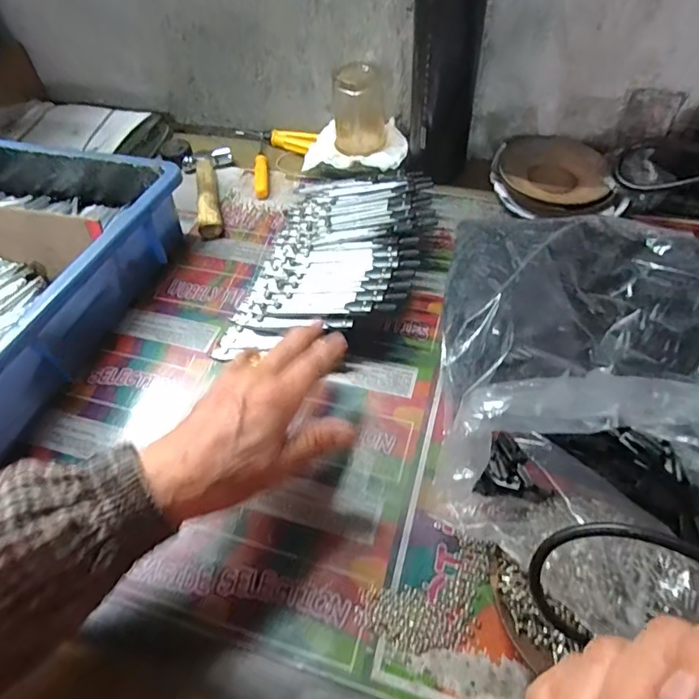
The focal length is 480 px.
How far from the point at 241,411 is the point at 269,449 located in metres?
0.03

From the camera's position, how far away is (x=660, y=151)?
1.575 ft

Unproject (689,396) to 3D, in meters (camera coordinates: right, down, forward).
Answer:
(0.199, 0.027, 0.279)

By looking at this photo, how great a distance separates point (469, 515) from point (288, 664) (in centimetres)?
13.2

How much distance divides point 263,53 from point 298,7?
0.07 meters

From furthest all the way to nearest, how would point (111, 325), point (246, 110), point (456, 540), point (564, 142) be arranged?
point (246, 110)
point (564, 142)
point (111, 325)
point (456, 540)

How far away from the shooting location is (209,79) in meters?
0.60

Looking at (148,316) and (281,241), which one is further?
(281,241)

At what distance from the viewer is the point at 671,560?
0.898 feet

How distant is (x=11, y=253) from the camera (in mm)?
448

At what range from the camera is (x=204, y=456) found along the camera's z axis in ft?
0.80

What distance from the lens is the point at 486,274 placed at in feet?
1.25

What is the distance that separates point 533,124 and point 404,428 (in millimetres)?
397

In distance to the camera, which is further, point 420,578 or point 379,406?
point 379,406

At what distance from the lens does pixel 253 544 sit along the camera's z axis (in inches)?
12.06

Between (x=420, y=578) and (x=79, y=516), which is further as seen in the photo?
(x=420, y=578)

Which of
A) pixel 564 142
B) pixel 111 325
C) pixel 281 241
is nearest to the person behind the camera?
pixel 111 325

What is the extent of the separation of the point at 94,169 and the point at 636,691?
57.4 cm

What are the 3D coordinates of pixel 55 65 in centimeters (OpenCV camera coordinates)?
(-39.4, -38.1, 63.9)

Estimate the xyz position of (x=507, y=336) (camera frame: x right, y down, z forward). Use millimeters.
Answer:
(102, -8, 308)

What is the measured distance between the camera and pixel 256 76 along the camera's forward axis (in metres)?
0.57

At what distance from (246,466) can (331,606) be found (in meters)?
0.11

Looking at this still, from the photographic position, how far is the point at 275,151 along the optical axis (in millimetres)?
607
